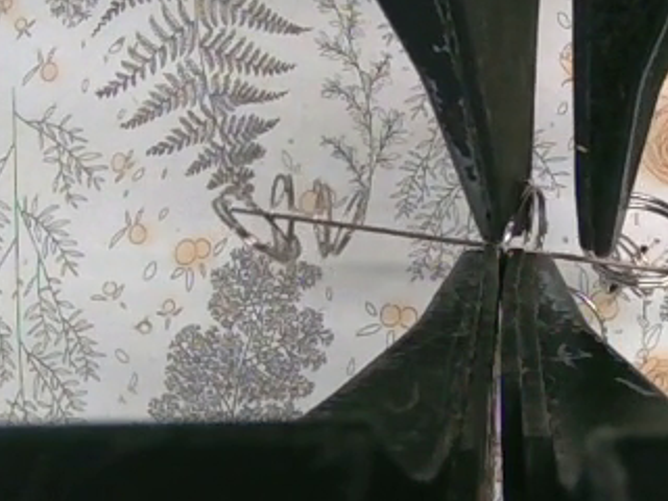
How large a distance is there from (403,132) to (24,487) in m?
0.37

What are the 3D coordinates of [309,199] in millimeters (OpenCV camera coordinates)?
(-9, -23, 407)

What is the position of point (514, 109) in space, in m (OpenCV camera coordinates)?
(0.029, -0.023, 0.143)

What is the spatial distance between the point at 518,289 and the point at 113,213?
1.100 ft

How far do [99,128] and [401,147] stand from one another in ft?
0.46

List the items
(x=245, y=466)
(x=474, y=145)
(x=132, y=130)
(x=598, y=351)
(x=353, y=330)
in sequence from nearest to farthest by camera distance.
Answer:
(x=245, y=466) < (x=598, y=351) < (x=474, y=145) < (x=353, y=330) < (x=132, y=130)

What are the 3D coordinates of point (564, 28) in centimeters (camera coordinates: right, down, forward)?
(10.1, -9.8, 37.8)

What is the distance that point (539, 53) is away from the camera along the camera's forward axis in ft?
1.24

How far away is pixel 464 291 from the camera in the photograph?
0.12 m

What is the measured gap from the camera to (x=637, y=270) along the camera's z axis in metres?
0.37

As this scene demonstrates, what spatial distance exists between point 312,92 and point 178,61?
65 millimetres

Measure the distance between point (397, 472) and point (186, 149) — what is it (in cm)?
39.1

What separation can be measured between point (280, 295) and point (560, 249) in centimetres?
12.3

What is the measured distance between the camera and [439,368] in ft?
0.31

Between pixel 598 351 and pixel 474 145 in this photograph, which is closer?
pixel 598 351

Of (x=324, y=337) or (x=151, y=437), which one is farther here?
(x=324, y=337)

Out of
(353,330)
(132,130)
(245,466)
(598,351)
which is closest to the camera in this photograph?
(245,466)

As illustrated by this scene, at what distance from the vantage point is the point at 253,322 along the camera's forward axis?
0.41 m

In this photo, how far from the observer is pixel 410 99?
0.40 metres

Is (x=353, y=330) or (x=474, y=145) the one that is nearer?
(x=474, y=145)

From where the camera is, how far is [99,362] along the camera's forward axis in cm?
42.9

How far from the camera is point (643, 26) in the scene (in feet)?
0.34

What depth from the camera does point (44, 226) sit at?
17.29 inches
